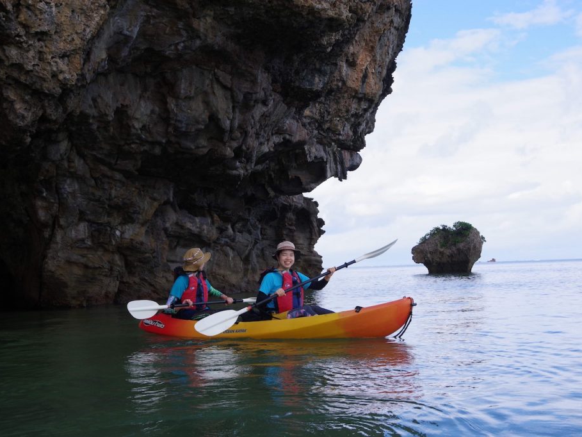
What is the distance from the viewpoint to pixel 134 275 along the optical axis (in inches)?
681

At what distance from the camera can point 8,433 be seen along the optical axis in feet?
13.6

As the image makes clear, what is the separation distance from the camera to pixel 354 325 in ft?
27.3

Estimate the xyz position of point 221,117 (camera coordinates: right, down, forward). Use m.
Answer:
(-1.64, -2.39, 13.50)

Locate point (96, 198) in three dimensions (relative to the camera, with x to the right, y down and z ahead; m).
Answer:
(-4.91, -0.51, 14.44)

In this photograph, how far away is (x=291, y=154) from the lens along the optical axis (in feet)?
66.1

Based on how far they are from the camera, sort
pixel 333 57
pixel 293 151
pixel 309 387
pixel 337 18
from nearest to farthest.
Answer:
pixel 309 387 < pixel 337 18 < pixel 333 57 < pixel 293 151

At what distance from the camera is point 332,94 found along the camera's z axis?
19206 millimetres

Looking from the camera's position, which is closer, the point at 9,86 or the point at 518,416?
the point at 518,416

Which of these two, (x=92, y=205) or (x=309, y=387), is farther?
(x=92, y=205)

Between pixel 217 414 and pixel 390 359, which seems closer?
pixel 217 414

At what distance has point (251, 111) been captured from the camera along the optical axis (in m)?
14.3

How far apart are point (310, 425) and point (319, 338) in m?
4.40

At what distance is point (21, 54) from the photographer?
8.80 m

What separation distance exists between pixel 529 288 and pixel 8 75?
19501 millimetres

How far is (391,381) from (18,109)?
7.53 meters

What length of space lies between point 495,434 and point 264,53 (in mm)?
10930

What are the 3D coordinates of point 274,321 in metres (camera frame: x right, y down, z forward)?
(-0.24, 1.56, 8.58)

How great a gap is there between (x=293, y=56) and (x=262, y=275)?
6.73 meters

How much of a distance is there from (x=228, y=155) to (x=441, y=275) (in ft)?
92.5

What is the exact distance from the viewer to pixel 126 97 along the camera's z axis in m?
12.4

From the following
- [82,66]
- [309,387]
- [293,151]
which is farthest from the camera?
[293,151]

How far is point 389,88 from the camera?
23.2m
